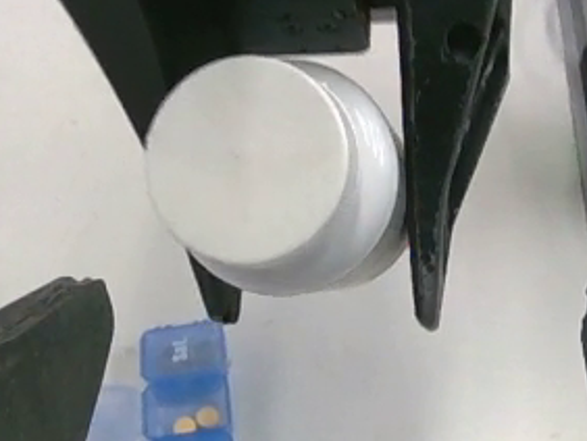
**For this image, determine the depth of point (396, 281).
1) 42.6 cm
2) 23.5 cm
3) 77.2 cm
4) 140.1 cm**
1

**For this image, determine the depth of point (458, 404).
1) 38.3 cm
2) 62.6 cm**
1

**For this image, determine the depth of point (434, 1).
1) 9.3 cm
2) 5.3 cm
3) 27.9 cm
4) 16.1 cm**
4

**For this image, determine the depth of point (517, 61).
1) 207.6 cm
2) 52.0 cm
3) 103.9 cm
4) 414.7 cm**
2

